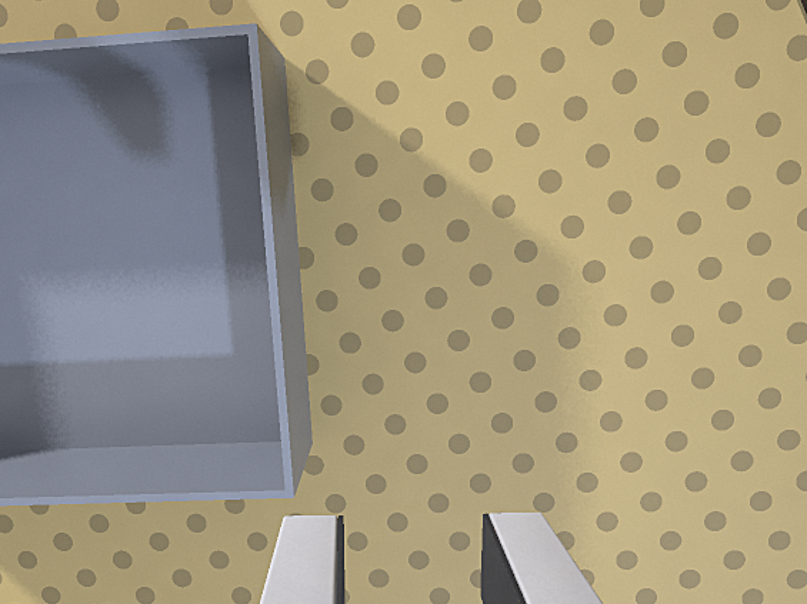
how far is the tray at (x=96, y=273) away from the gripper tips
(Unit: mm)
136
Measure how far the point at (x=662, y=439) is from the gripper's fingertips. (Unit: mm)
124
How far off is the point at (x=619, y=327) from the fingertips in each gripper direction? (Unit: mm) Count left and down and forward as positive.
[-67, -18, 94]
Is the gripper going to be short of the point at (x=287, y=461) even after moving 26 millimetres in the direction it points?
yes
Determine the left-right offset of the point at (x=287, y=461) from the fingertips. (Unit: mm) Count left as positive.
25
